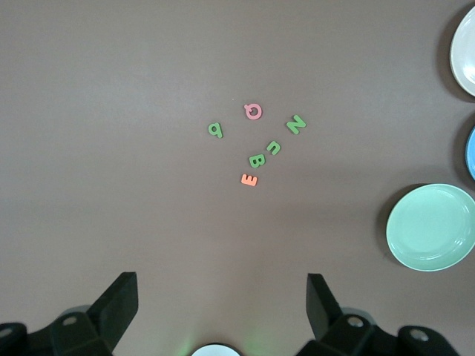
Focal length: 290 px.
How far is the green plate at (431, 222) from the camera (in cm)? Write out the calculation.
Actual span ~ 19.6 cm
Opposite edges: (430, 185), (430, 271)
Apparent span = 271 - 185 = 86 px
Distance = focal length * actual span / apparent span = 290 * 19.6 / 86 = 66.1 cm
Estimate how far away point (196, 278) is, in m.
0.681
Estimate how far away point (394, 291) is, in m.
0.672
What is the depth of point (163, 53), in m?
0.590
